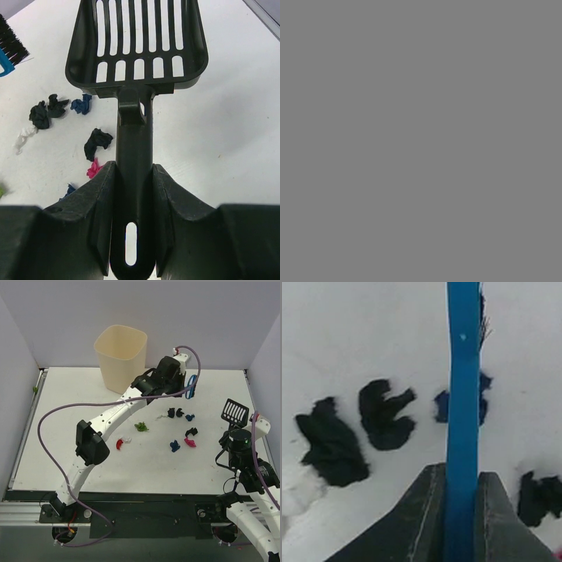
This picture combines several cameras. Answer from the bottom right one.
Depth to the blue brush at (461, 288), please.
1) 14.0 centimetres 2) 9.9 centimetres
1) 14.0 centimetres

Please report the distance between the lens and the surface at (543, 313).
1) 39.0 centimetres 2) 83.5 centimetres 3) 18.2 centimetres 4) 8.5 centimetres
1) 39.0 centimetres

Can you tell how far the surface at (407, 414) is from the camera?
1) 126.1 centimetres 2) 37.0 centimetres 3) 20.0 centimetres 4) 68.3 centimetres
2) 37.0 centimetres

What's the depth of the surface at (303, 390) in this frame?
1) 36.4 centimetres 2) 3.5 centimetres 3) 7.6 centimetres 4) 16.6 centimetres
1) 36.4 centimetres

